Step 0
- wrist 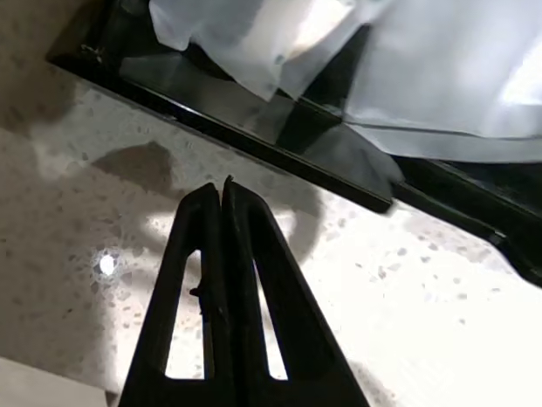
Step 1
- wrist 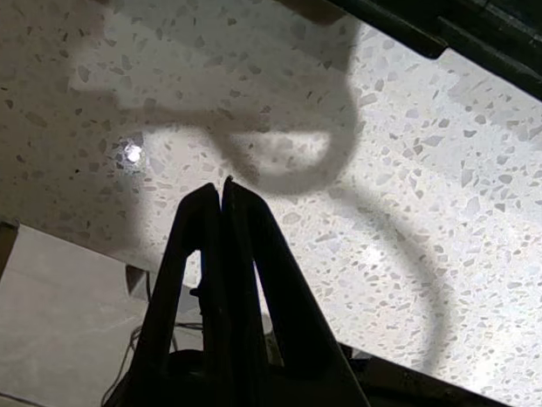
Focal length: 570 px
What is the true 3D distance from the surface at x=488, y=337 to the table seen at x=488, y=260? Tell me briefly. About 4.7 cm.
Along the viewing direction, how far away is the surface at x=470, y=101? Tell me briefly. Around 18.5 cm.
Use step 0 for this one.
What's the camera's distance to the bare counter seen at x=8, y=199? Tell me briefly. Somewhere near 16.8 cm.
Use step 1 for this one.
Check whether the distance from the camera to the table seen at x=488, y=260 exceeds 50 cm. no
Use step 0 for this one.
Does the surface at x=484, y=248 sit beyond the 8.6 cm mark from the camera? yes
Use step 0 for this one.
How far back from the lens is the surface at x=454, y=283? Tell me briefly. The surface at x=454, y=283 sits about 21.7 cm away.
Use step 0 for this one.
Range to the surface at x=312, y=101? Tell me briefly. The depth is 16.2 cm.
